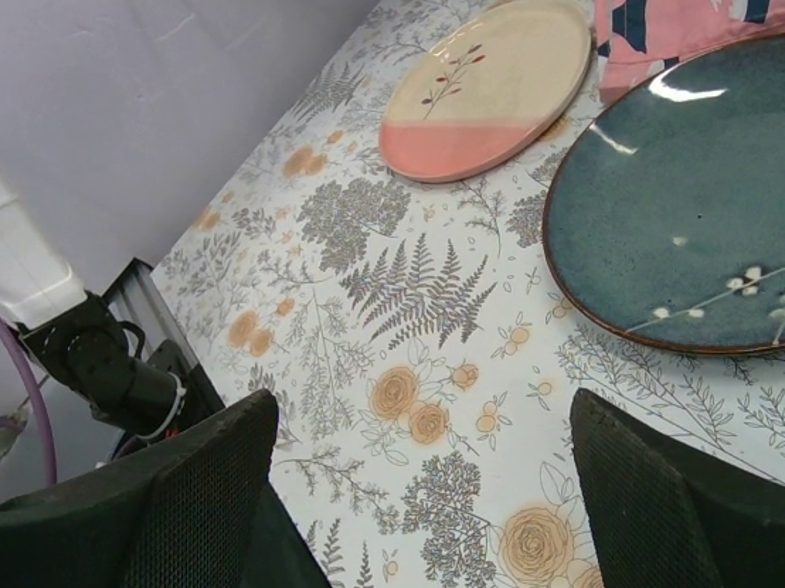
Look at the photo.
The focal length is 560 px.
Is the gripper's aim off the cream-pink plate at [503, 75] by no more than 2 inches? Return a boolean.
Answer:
False
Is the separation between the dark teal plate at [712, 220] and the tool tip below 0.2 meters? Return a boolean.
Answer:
False
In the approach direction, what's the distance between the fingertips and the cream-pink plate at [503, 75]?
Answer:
40.2 centimeters
